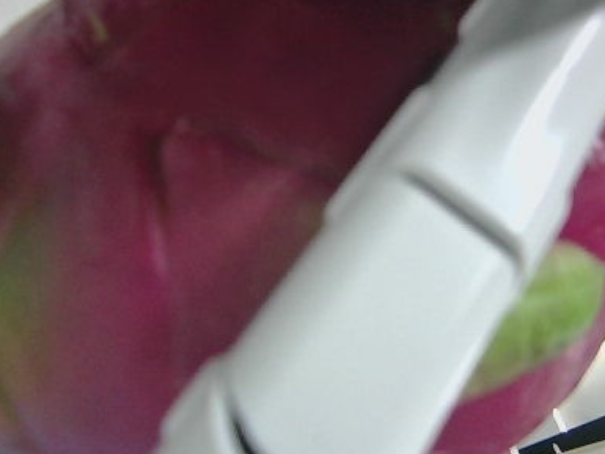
Can you tell if the fruit seen at (145,275) is more than 17 cm away from the camera?
no

How far does the spot at pixel (495,88) sit from the fruit seen at (145,275)? Round it.
roughly 5 cm

How far away from the viewer does the spot at pixel (533,62) sit? Round it.
roughly 7 cm

How far from the spot at pixel (205,184) is the spot at pixel (461,227)? Round it.
roughly 3 cm

Estimate how far from the lens the spot at pixel (494,281) is. Round it.
roughly 7 cm

Which is farther out, the spot at pixel (461,227) or the spot at pixel (162,27)?
the spot at pixel (162,27)

What's the z-distance of the spot at pixel (495,88) from the camera? Round it.
roughly 7 cm

Camera-to-spot at pixel (135,142) range? Round it.
roughly 9 cm

